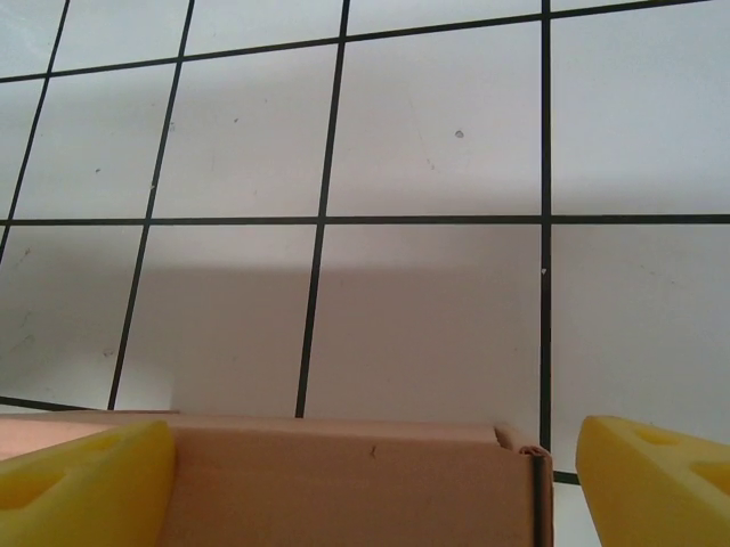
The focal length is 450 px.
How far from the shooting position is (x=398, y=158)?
21.1 cm

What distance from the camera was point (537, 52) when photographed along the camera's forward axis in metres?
0.205

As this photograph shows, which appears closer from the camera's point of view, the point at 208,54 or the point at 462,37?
the point at 462,37

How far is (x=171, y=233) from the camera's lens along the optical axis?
0.769ft

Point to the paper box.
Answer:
[341, 484]

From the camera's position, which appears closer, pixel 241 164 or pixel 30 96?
pixel 241 164

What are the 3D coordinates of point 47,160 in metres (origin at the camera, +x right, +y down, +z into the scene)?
(-0.192, -0.072, 0.270)

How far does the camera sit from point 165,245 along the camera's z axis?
0.234 metres

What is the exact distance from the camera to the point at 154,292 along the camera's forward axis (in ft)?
0.751

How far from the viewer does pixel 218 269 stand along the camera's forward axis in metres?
0.222

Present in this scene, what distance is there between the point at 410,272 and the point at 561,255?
0.062 meters

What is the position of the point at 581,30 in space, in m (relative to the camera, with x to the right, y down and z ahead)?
(0.098, -0.112, 0.202)

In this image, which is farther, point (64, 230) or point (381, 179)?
point (64, 230)

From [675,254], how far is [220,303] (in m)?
0.196

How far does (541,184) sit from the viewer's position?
0.626 feet

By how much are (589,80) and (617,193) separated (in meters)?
0.054

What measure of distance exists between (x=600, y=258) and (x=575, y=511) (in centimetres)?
9.5

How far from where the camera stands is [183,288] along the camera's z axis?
22.5 centimetres
